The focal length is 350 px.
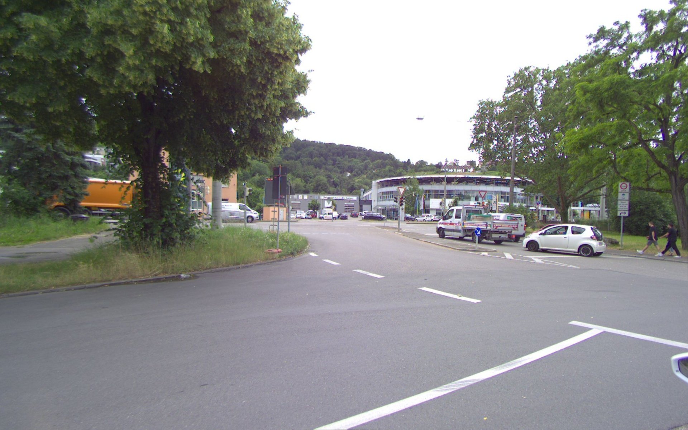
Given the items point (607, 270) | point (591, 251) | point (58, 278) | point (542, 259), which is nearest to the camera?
point (58, 278)

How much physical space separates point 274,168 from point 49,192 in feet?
50.8

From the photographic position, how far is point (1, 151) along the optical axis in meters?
19.9

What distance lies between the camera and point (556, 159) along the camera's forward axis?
127 feet

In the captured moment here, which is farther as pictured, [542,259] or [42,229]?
[42,229]

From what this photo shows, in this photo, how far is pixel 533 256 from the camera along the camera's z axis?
542 inches

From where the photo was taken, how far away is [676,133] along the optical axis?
61.6ft

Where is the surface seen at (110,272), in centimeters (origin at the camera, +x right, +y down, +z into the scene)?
(-549, 123, 823)

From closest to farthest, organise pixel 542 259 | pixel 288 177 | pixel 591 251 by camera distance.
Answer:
pixel 542 259 → pixel 591 251 → pixel 288 177

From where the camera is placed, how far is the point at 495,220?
21114 millimetres

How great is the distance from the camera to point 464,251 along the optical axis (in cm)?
1497

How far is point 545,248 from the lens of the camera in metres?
18.0

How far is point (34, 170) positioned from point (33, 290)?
1821 cm

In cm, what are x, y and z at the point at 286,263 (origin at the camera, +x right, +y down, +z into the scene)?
(-191, 140, 1128)

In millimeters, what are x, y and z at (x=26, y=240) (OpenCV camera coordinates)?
(-13937, 939, 15344)

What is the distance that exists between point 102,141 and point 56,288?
552 centimetres

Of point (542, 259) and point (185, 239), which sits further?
point (542, 259)

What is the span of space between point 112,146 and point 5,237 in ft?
33.9

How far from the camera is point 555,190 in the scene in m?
39.9

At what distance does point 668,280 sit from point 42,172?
28203 mm

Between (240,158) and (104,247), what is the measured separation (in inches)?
221

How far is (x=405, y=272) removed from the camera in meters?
9.56

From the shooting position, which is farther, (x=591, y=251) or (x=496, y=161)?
(x=496, y=161)
